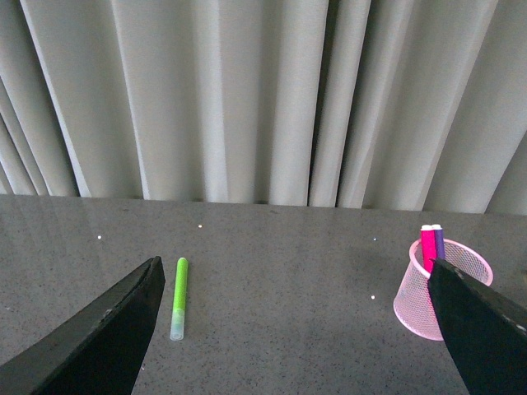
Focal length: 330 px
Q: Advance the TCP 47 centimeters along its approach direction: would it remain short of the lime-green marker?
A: nope
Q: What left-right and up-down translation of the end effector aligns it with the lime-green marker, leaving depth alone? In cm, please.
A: 12.2 to the left, 25.4 down
